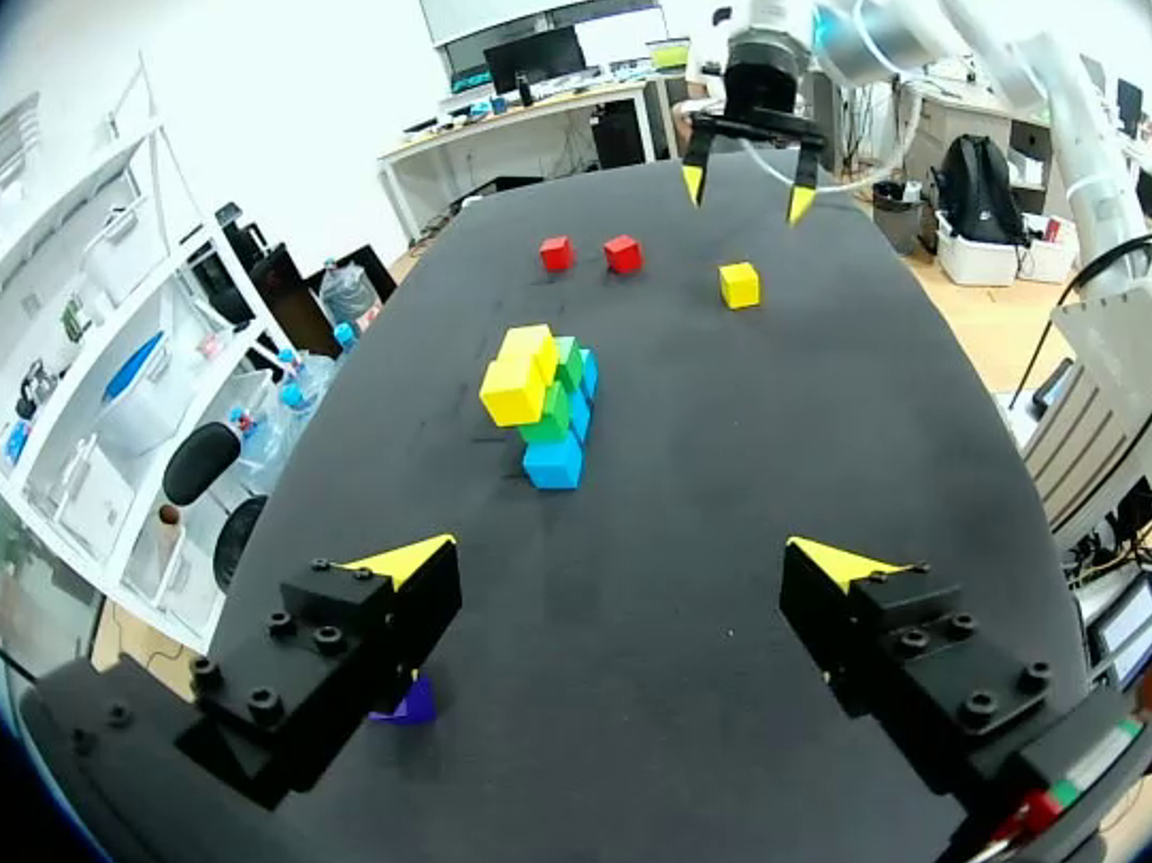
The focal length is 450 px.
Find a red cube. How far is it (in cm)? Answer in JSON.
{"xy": [558, 254], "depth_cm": 52.4}
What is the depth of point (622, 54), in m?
2.417
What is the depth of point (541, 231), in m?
0.650
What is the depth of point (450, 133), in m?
2.291
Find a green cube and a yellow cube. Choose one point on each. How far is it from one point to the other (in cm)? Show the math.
Green cube: pixel (552, 425), depth ≈ 29.0 cm
Yellow cube: pixel (509, 391), depth ≈ 26.2 cm
Offset in the image plane ≈ 3.1 cm
Depth offset = 29.0 − 26.2 = 2.8 cm
Distance = √(offset in the image plane² + depth offset²) = √(3.1² + 2.8²) = 4.2 cm
